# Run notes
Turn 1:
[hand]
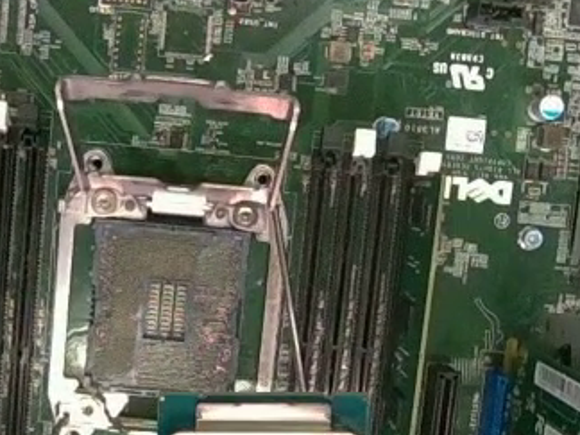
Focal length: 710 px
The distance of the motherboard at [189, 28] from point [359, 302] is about 0.11 m.
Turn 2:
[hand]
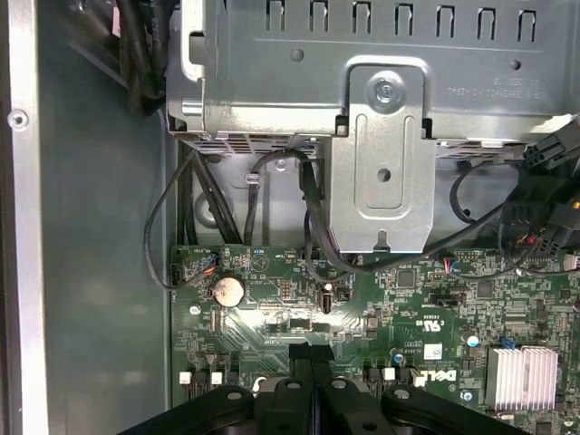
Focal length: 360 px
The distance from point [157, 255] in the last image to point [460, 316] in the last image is 0.21 m.
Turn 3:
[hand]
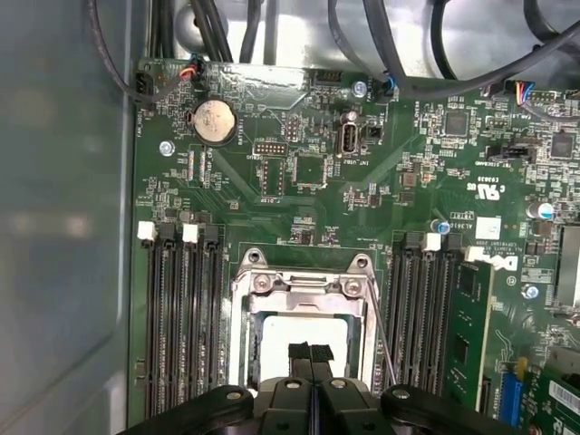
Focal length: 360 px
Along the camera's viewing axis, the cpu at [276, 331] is 0.18 m out.
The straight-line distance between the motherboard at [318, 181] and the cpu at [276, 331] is 0.08 m.
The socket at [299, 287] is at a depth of 0.18 m.
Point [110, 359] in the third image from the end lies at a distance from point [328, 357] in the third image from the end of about 0.07 m.
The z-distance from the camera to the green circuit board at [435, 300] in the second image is 0.25 m.
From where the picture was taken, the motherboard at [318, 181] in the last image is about 0.19 m away.
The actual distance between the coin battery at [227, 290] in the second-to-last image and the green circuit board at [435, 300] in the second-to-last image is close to 0.15 m.
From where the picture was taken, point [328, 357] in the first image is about 0.25 m away.
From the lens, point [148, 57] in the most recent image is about 0.18 m away.
